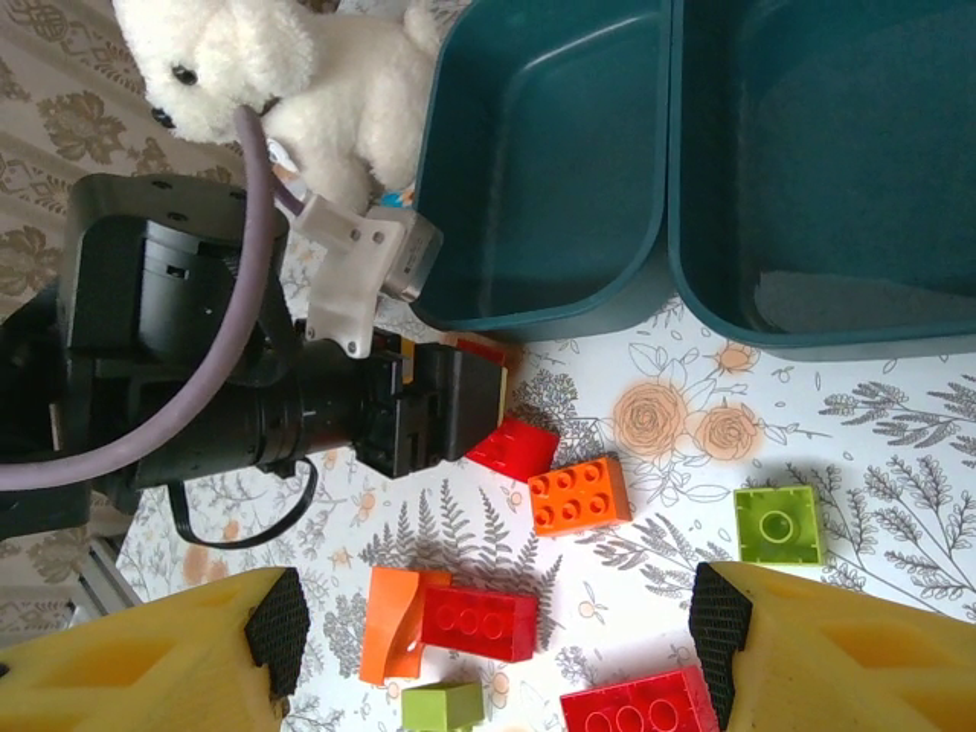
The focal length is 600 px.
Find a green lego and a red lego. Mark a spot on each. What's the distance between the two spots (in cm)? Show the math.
Green lego: at (778, 522), depth: about 24.9 cm
Red lego: at (485, 624), depth: about 31.4 cm
Difference across the image: about 14.3 cm
Depth difference = 31.4 - 24.9 = 6.5 cm
Distance = sqrt(difference across the image^2 + depth difference^2) = sqrt(14.3^2 + 6.5^2) = 15.7 cm
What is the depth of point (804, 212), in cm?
29.3
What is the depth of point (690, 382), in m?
0.307
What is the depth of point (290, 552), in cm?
45.6
